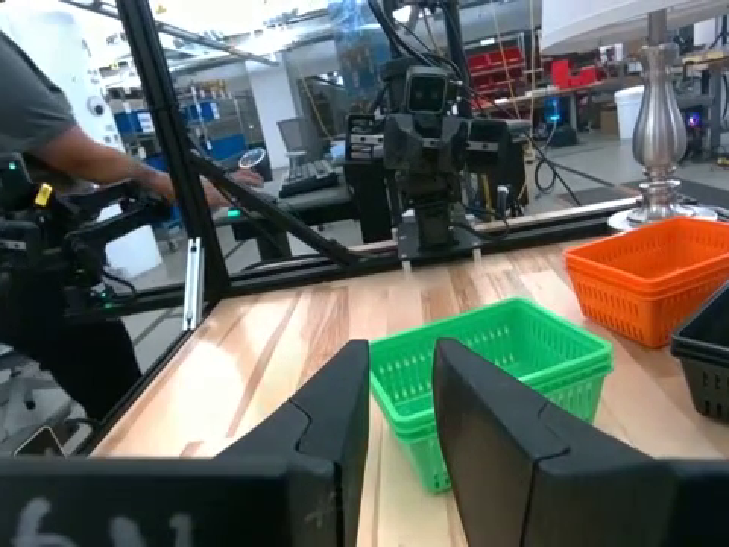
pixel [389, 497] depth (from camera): 33 centimeters
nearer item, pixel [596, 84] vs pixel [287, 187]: Pixel [287, 187]
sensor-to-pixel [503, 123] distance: 58 centimeters
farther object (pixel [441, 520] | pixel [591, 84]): Pixel [591, 84]
